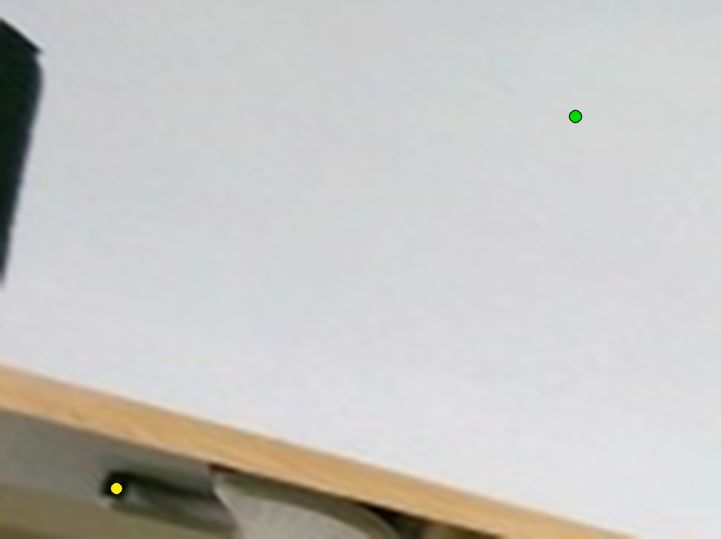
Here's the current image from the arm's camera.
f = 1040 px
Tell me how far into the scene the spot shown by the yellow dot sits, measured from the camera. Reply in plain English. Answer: About 231.7 centimetres.
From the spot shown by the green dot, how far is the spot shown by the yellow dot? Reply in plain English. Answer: Looks like 218.7 centimetres.
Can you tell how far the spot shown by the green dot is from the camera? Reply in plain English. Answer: I'd estimate 26.0 centimetres.
